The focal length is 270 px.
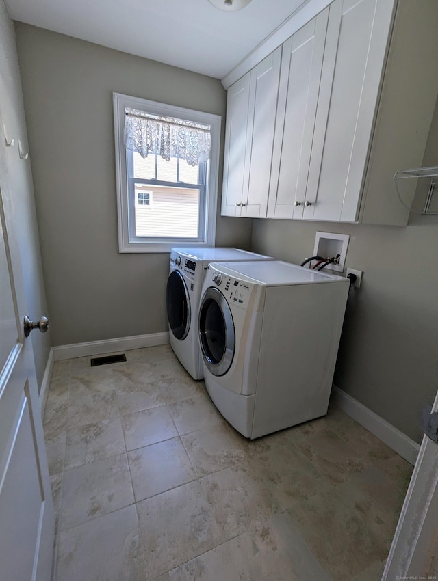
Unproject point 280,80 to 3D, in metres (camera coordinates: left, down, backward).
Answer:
(-0.40, -1.38, -1.78)

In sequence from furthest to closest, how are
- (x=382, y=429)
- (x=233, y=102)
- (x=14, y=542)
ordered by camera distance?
(x=233, y=102) → (x=382, y=429) → (x=14, y=542)

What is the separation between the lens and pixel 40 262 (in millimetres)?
2088

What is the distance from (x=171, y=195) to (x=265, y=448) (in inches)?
85.4

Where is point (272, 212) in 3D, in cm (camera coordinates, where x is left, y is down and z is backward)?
(-39, -56, -195)

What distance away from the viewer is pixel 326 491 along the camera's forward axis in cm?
133

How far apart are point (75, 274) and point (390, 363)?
239 cm

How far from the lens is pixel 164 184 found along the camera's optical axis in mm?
2463

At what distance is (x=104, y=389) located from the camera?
2021 millimetres

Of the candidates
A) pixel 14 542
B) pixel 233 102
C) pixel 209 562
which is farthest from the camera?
pixel 233 102

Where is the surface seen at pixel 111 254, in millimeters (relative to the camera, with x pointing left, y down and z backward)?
(945, -315, -2377)

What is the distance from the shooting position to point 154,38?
189 centimetres

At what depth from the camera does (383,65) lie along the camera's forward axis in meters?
1.20

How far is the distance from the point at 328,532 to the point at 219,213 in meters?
2.43

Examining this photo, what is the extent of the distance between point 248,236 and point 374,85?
1.75m

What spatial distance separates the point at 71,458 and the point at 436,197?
7.55 ft

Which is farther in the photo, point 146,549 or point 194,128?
point 194,128

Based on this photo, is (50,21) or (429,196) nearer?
(429,196)

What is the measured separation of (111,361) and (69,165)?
1628 mm

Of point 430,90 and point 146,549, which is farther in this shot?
point 430,90

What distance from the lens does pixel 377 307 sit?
1.66 m

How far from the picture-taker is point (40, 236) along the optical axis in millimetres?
2096

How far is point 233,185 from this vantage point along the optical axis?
2.44 meters
